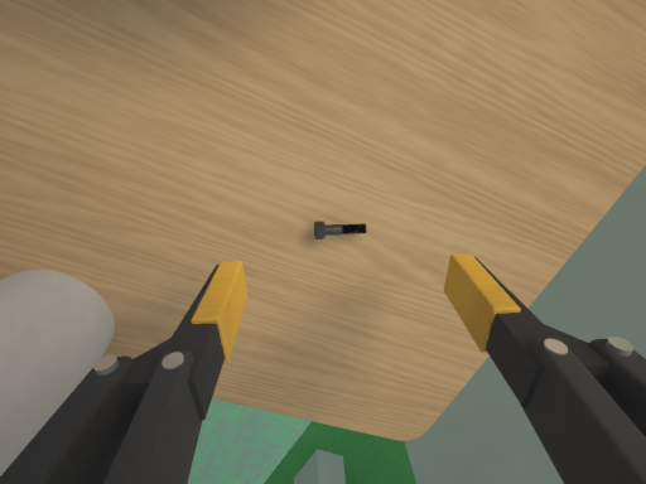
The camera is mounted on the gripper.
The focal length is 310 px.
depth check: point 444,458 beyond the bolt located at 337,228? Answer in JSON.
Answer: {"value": true}
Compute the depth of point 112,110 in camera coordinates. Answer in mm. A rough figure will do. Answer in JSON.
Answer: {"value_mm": 123}
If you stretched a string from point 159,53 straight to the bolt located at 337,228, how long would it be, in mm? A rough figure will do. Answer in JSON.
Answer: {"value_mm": 96}
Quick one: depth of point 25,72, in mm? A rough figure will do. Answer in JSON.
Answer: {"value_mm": 116}
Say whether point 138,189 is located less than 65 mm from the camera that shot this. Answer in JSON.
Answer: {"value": false}
